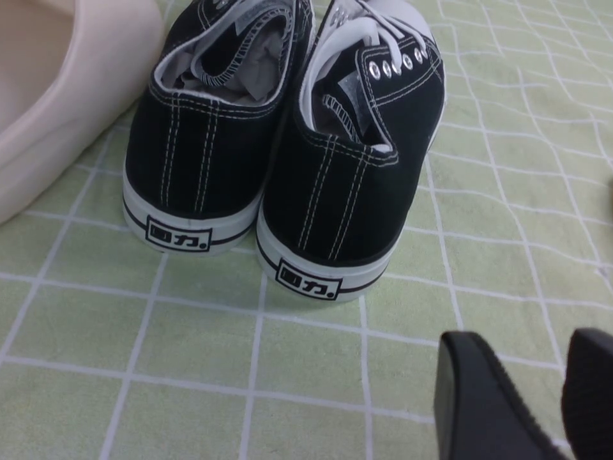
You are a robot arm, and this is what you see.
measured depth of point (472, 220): 36 centimetres
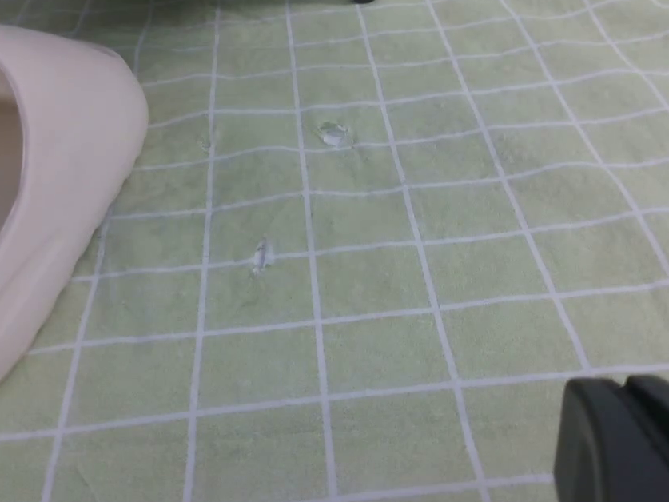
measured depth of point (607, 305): 30 centimetres
